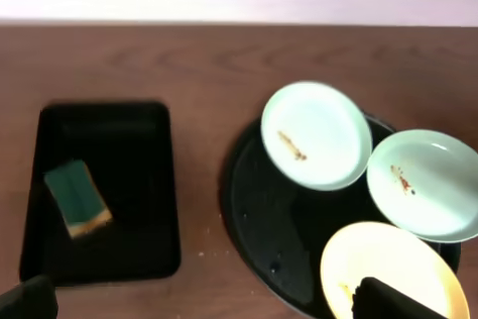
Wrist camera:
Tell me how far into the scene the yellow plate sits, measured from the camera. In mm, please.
464mm
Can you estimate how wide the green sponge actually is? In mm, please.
52mm
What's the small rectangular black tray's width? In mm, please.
193mm
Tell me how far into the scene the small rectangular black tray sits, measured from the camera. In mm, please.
512mm
